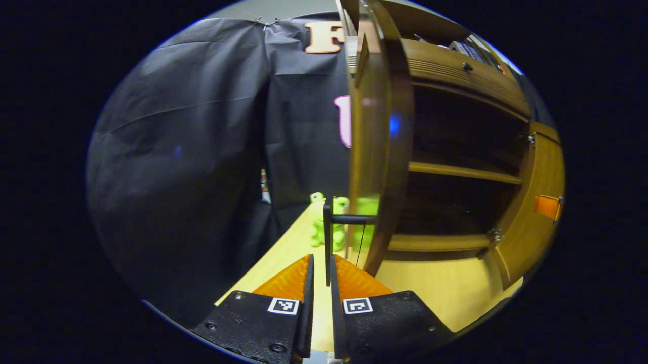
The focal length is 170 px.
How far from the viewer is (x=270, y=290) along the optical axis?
0.073m

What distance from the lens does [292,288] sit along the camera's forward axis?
77 millimetres

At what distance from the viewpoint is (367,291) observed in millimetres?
70

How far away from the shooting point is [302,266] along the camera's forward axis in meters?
0.108

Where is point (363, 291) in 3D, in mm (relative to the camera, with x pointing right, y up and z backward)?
(23, -69, -70)

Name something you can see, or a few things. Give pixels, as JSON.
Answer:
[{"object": "counter", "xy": [445, 287]}]

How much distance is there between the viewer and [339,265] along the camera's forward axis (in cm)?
10.6

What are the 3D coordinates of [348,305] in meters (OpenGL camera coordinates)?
(0.012, -0.067, -0.057)

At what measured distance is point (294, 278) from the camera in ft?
0.293

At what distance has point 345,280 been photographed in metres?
0.084

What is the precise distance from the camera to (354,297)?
65 mm
